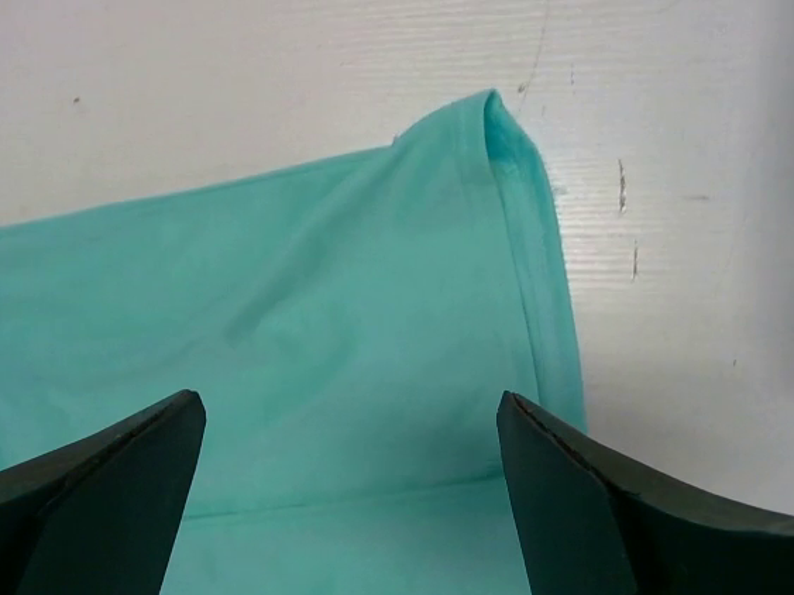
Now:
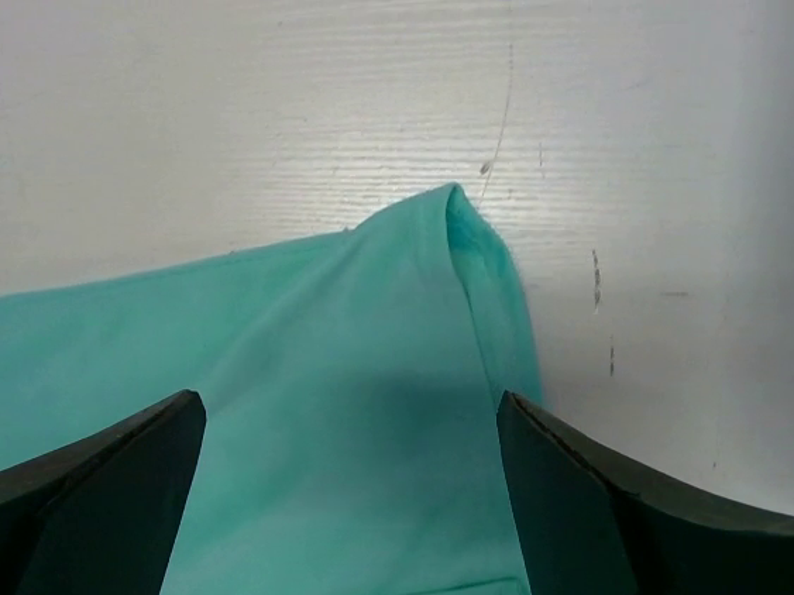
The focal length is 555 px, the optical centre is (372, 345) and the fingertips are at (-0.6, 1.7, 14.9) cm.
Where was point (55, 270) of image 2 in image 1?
[144, 183]
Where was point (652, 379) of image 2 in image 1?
[673, 281]
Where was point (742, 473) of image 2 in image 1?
[760, 372]
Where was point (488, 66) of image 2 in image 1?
out of view
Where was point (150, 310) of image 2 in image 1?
[220, 217]
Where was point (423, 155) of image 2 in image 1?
[468, 70]
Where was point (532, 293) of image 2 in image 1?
[561, 197]
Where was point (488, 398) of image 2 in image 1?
[519, 296]
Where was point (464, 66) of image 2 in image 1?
out of view
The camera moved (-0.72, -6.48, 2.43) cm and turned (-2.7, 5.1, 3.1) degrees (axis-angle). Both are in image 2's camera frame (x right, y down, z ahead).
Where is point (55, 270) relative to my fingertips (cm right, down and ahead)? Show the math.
Same point in image 1: (144, 183)
Lens distortion: small
Corrected for the turn = (144, 183) rotated by (2.7, -5.1, -3.1) degrees = (70, 161)
Parallax in y = 161 − 270 = -109 px
Pixels from centre = 161 − 345 = -184 px
Depth = (focal length × move down − pixels from centre × move ahead) / parallax = (555 × (-6.48) − (-184) × 2.43) / (-109) = (-3596.4 − (-447.12)) / (-109) = -3149.28 / (-109) = 28.9 cm
Right of the camera ≈ -16.7 cm
Down from the camera ≈ -4.0 cm
From the fingertips = (right, down, depth) − fingertips = (-16.7, -4.0, 28.9) − (-0.6, 1.7, 14.9) = (-16.1, -5.7, 14.0) cm
Would closing now pinch that exact spot? no
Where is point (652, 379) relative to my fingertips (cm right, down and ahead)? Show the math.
Same point in image 1: (673, 281)
Lens distortion: small
Corrected for the turn = (673, 281) rotated by (2.7, -5.1, -3.1) degrees = (609, 243)
Parallax in y = 243 − 379 = -136 px
Pixels from centre = 243 − 345 = -102 px
Depth = (focal length × move down − pixels from centre × move ahead) / parallax = (555 × (-6.48) − (-102) × 2.43) / (-136) = (-3596.4 − (-247.86)) / (-136) = -3348.54 / (-136) = 24.6 cm
Right of the camera = (x − centre x) × depth / focal length = (652 − 372) × 24.6 / 555 = 12.4 cm
Down from the camera = (y − centre y) × depth / focal length = (379 − 345) × 24.6 / 555 = 1.5 cm
From the fingertips = (right, down, depth) − fingertips = (12.4, 1.5, 24.6) − (-0.6, 1.7, 14.9) = (13.0, -0.2, 9.7) cm
Would closing now pinch that exact spot? no
